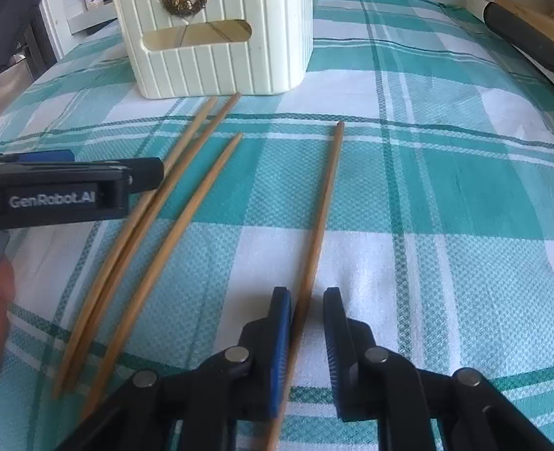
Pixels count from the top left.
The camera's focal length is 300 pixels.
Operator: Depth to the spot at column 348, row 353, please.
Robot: 7.7 cm.
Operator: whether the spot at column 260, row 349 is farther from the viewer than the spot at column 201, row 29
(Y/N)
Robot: N.
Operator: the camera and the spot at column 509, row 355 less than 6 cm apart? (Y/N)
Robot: N.
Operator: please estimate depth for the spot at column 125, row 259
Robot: 14.5 cm.
